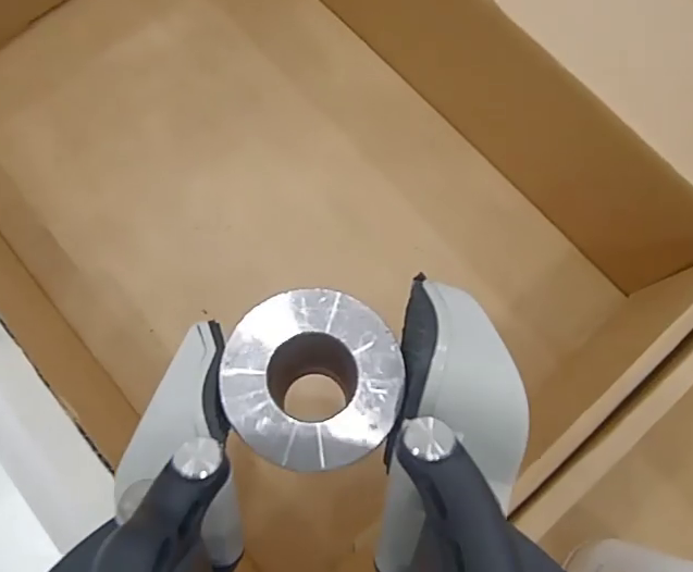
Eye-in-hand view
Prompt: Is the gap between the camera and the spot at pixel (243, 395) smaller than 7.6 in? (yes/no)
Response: Yes.

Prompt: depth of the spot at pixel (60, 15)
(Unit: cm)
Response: 27.2 cm.

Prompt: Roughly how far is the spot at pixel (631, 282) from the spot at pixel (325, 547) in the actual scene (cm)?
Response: 17.5 cm.

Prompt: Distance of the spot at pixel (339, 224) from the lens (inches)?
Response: 9.6 in.

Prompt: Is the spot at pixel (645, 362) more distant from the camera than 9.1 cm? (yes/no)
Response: Yes.

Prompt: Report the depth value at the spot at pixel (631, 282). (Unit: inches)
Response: 9.2 in.

